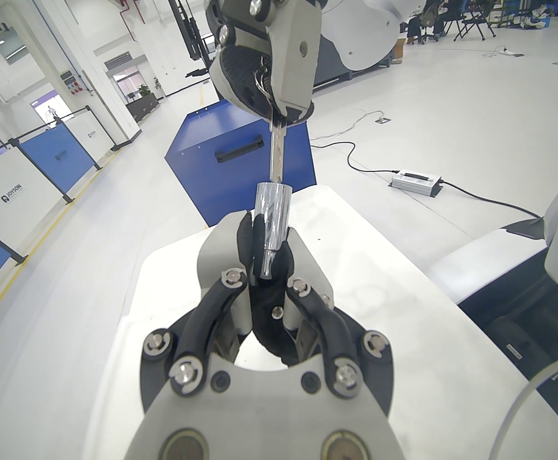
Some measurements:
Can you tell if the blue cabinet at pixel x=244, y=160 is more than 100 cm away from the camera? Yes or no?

No.

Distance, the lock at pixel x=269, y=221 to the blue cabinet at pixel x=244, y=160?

Around 55 cm.

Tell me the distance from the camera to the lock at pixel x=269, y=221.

Around 11 cm.

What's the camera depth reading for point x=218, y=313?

Around 8 cm.

